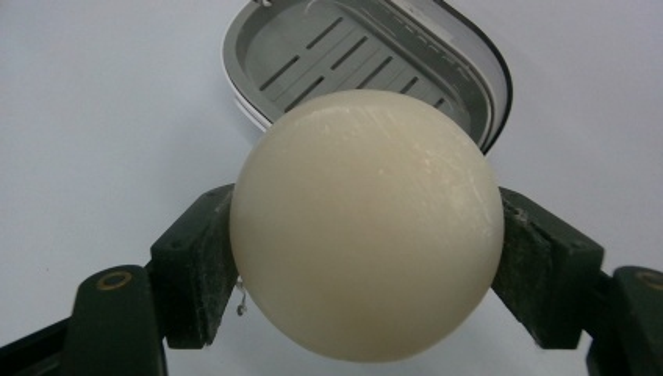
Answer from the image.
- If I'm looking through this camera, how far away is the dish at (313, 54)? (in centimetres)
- 16.8 centimetres
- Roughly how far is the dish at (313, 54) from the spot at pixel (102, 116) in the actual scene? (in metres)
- 0.153 metres
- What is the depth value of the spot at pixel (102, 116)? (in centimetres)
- 22.2 centimetres
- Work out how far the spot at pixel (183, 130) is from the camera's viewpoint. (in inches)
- 8.3 inches
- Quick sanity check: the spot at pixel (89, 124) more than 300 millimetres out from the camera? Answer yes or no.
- No
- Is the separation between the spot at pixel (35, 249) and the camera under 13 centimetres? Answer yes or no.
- No
